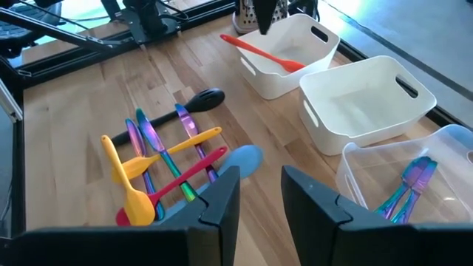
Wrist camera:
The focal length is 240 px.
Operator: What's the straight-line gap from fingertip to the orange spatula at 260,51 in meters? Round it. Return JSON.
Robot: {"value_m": 0.43}
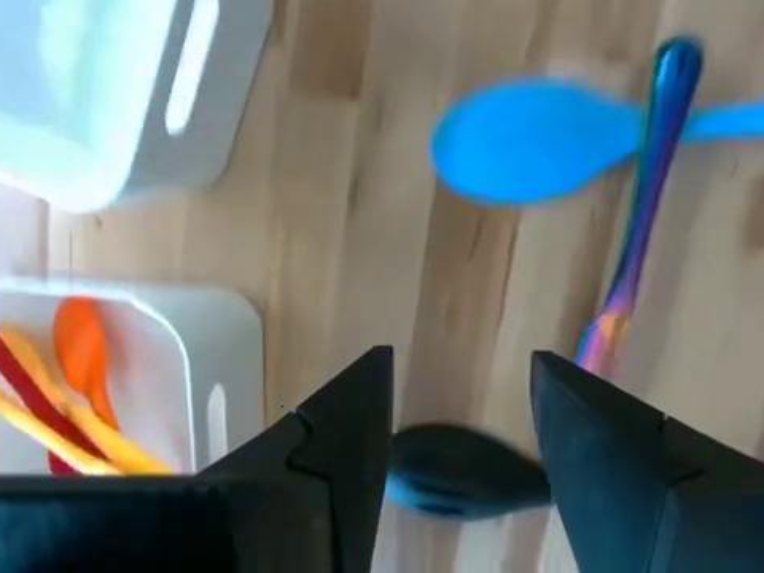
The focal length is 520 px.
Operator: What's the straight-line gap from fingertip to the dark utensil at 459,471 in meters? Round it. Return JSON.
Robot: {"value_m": 0.17}
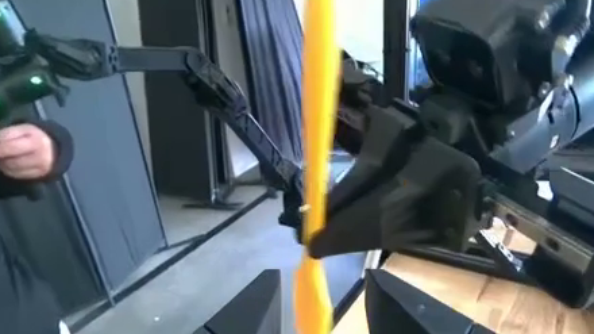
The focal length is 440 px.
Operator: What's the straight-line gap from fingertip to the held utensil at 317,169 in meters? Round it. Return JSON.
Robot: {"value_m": 0.09}
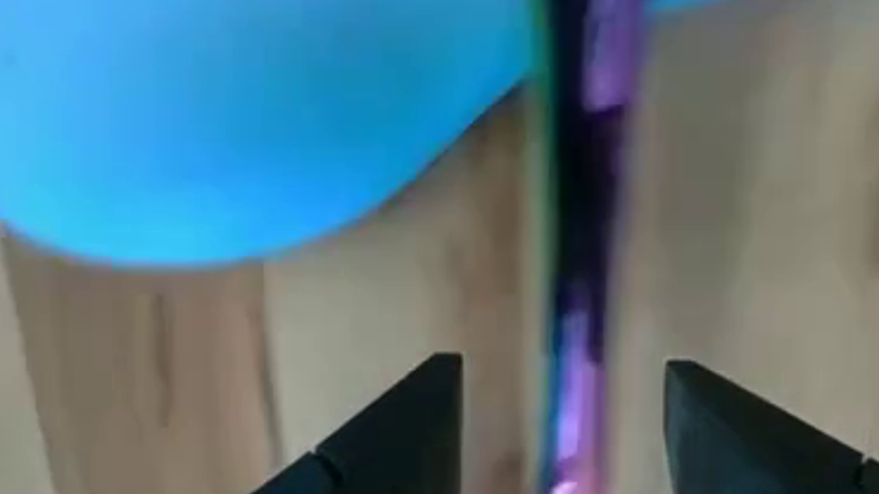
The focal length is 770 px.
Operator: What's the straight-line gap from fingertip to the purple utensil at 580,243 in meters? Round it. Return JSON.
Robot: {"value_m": 0.03}
